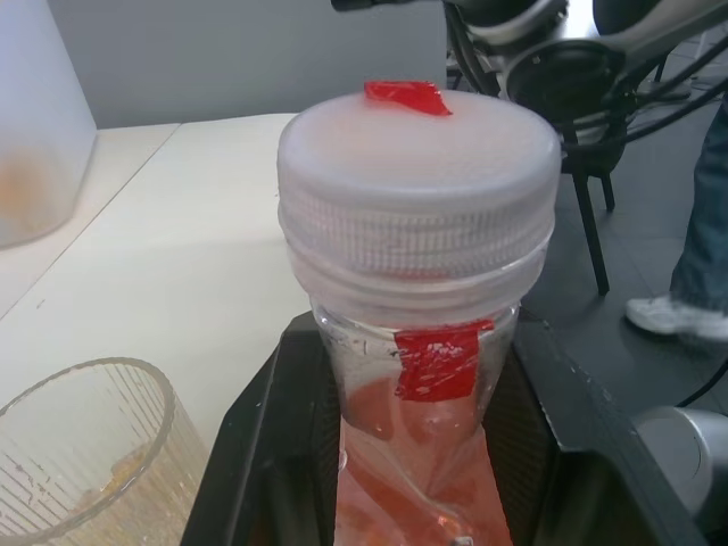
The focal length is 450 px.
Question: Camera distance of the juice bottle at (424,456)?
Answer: 7.4 centimeters.

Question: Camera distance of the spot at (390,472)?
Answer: 8.1 centimeters.

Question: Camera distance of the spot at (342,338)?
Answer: 6.4 centimeters.

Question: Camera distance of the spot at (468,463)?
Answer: 7.9 centimeters.

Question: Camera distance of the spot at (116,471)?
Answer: 18.3 centimeters.

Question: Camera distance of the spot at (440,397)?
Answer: 6.4 centimeters.

